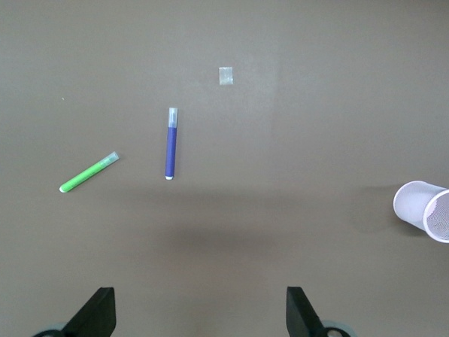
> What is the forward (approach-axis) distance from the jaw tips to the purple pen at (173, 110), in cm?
38.2
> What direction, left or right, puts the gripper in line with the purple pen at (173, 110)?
left
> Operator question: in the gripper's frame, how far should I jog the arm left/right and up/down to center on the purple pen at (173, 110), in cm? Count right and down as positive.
-7.5, -16.2
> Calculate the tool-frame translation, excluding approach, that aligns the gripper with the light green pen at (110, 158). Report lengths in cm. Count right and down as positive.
-19.5, -7.6
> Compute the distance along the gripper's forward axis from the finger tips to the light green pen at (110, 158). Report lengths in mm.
390
